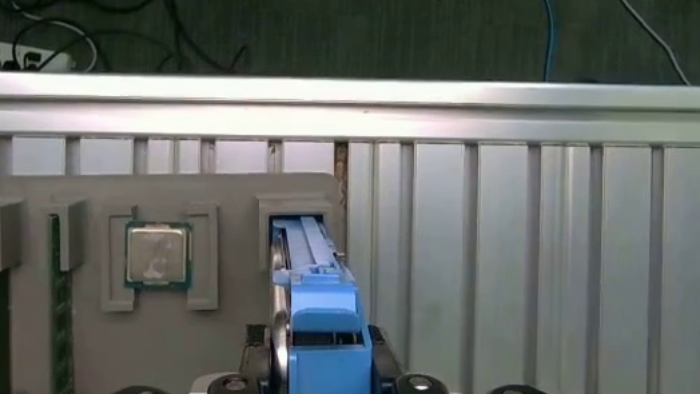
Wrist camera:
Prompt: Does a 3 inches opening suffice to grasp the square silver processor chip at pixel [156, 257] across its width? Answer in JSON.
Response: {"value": true}

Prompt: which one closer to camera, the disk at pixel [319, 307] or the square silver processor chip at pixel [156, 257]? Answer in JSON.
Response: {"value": "disk"}

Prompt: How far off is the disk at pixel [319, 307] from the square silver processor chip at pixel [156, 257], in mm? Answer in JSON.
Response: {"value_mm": 178}

